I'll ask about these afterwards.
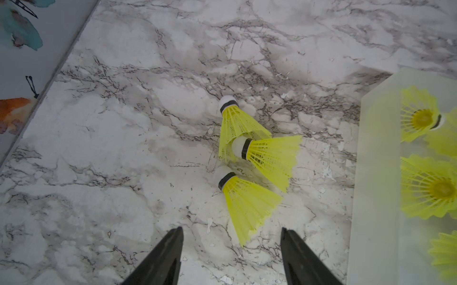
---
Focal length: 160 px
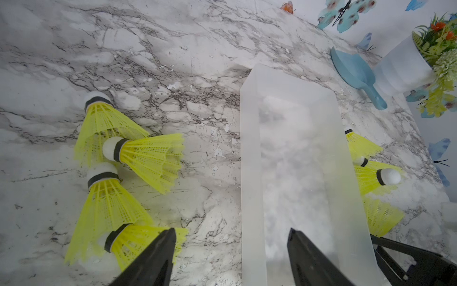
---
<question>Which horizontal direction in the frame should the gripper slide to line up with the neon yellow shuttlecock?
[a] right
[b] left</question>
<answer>[b]</answer>
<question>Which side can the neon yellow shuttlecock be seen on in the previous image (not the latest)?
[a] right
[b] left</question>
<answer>[a]</answer>
